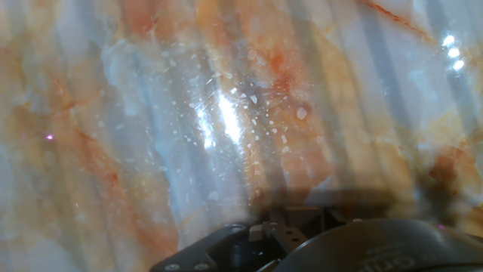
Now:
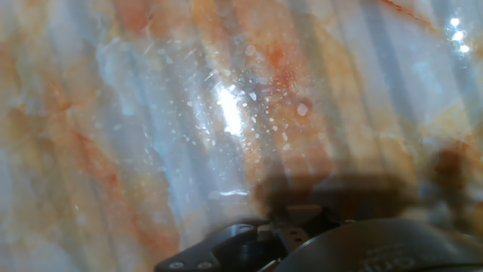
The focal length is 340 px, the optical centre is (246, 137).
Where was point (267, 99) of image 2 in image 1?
[267, 102]
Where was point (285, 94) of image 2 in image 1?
[285, 97]
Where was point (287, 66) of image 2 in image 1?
[288, 70]
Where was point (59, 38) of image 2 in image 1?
[65, 38]
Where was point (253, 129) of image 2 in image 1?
[253, 131]
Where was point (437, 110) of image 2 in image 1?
[432, 117]
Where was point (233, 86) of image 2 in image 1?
[234, 89]
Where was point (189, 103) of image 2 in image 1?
[191, 104]
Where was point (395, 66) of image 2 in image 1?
[392, 74]
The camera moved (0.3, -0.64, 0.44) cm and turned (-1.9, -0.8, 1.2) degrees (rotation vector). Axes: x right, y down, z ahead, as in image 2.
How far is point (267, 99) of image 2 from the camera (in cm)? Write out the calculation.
Same point in image 1: (267, 102)
Lens distortion: small
Without the rotation = (267, 102) rotated by (1.9, 0.8, -1.2) degrees = (271, 90)
Parallax in y = 90 − 99 = -9 px, too small to triangulate
Depth by eye ≈ 22.1 cm
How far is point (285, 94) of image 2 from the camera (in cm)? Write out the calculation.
Same point in image 1: (285, 97)
Lens distortion: small
Without the rotation = (285, 97) rotated by (1.9, 0.8, -1.2) degrees = (289, 85)
Parallax in y = 85 − 94 = -9 px, too small to triangulate
Depth by eye ≈ 22.1 cm
